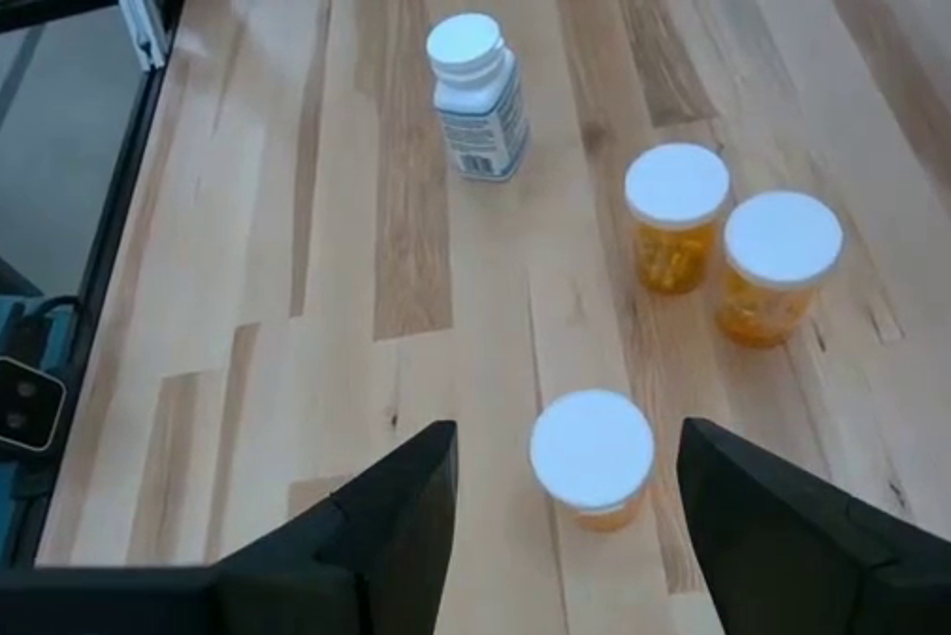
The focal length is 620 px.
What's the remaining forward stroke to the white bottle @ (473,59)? Along where the gripper points, the separation between its tips and the white bottle @ (473,59) is 0.247 metres.
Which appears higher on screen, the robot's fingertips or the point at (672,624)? In the image, the robot's fingertips appear higher than the point at (672,624).
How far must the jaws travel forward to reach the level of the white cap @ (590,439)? For the fingertips to be even with the white cap @ (590,439), the arm must advance 0.104 metres.
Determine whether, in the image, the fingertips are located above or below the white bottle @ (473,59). The fingertips appear below the white bottle @ (473,59) in the image.
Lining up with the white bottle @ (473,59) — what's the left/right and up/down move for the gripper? To face the white bottle @ (473,59) head-on, the hand should translate 0.031 metres to the left and 0.082 metres up.
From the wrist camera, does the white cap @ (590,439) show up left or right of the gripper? Relative to my fingers, the white cap @ (590,439) is on my right.
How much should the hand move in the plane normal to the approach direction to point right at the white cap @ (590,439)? To center the white cap @ (590,439) on the tool axis, the gripper moves 0.017 metres to the right and 0.056 metres down.
